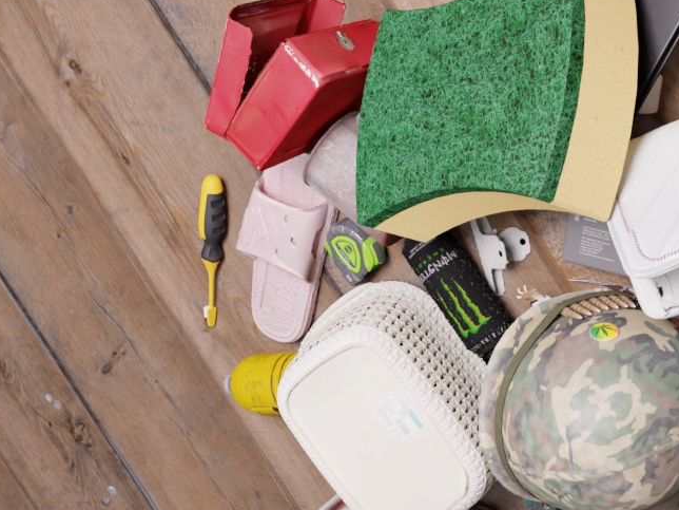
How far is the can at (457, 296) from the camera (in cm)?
94.6
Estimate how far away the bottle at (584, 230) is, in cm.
83.7
